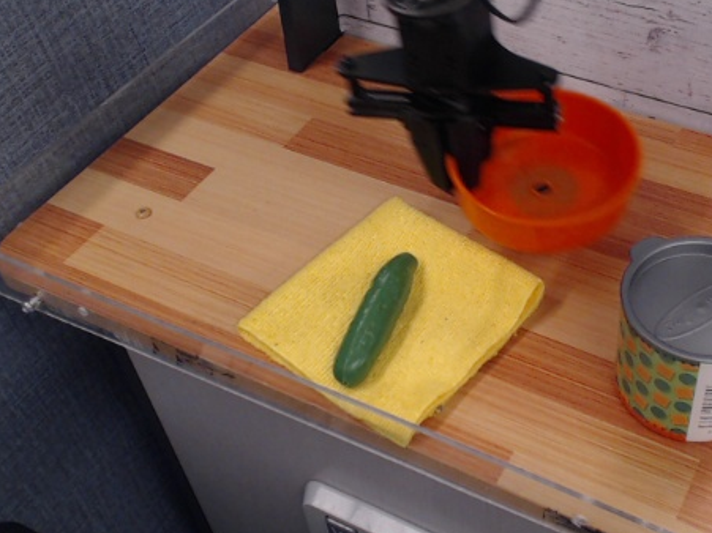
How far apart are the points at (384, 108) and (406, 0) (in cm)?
7.3
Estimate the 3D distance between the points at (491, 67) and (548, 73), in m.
0.026
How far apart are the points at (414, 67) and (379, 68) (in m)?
0.025
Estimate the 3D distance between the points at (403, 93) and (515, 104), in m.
0.055
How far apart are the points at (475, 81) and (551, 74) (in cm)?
3.3
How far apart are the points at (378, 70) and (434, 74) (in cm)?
3.2
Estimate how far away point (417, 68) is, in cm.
41.8
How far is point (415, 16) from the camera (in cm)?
38.5
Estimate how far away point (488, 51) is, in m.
0.434
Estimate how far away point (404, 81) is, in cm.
42.7
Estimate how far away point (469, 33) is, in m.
0.411
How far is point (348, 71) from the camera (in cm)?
43.7
